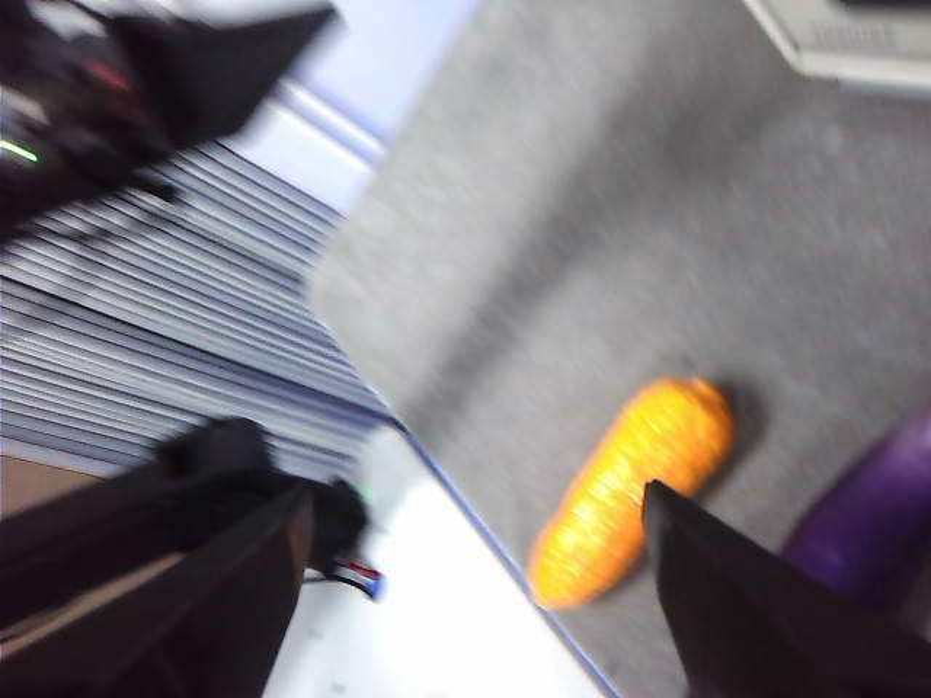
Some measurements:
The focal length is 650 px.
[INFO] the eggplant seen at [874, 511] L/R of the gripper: right
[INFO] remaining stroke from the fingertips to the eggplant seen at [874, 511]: 10.4 cm
